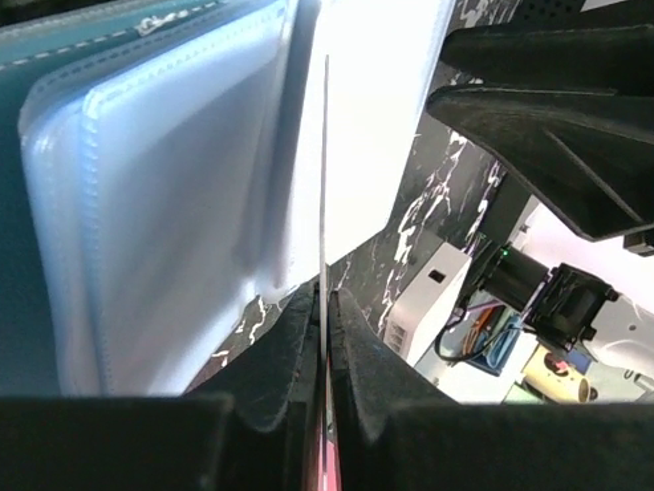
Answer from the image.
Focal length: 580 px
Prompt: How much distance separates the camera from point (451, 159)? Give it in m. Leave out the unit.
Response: 0.301

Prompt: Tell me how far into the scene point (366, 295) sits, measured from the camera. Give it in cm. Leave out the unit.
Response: 31.4

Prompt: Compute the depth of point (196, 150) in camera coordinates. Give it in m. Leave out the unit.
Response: 0.104

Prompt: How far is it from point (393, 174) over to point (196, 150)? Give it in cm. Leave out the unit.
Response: 10.2

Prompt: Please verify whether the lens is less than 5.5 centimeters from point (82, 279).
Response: Nope

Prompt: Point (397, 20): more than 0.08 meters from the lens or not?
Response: Yep

